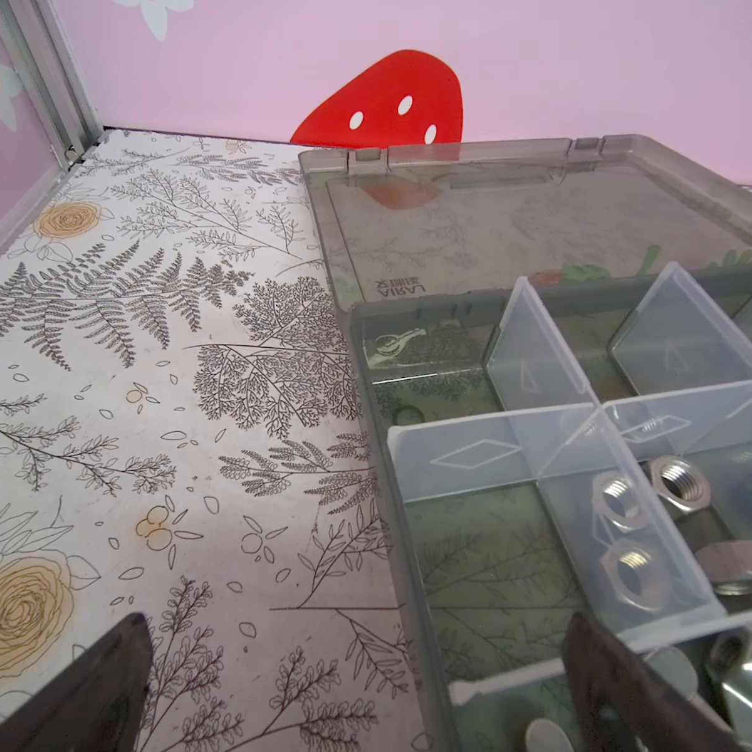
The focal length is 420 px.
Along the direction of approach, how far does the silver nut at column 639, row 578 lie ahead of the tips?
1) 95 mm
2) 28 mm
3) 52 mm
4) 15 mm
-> 2) 28 mm
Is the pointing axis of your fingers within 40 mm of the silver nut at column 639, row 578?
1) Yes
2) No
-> 2) No
